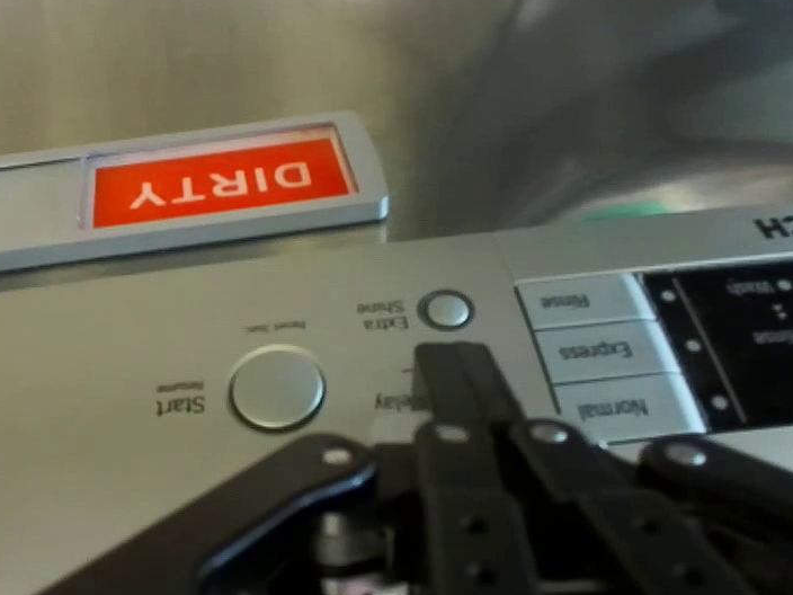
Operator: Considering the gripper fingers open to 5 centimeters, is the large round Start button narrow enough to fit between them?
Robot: yes
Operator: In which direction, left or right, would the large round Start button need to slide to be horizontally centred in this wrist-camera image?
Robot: right
